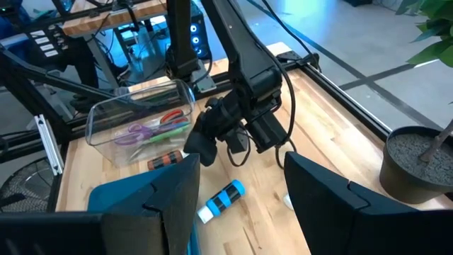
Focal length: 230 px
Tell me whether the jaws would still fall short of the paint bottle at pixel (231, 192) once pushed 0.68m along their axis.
no

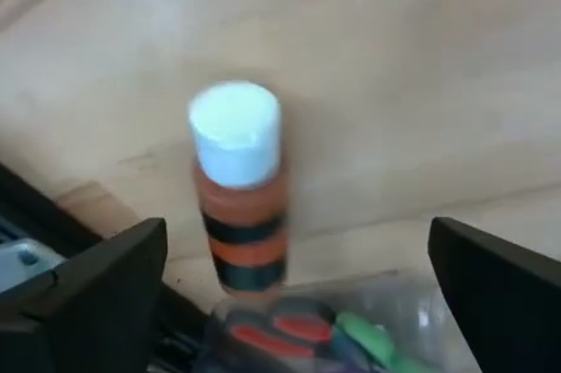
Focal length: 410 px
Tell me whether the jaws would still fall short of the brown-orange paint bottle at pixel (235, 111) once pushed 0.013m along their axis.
yes

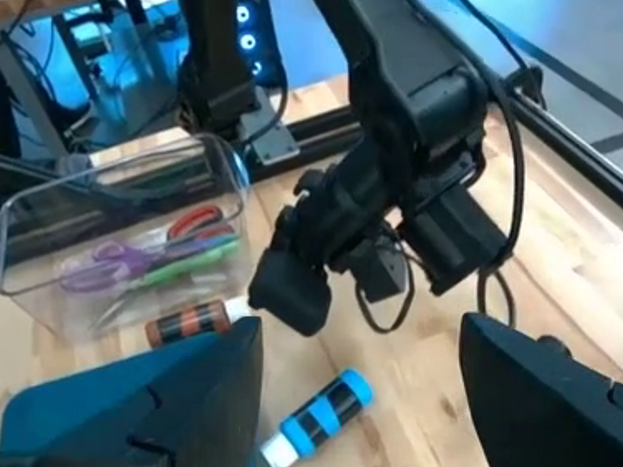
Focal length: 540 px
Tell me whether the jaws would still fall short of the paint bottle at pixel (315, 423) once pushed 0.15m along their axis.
yes

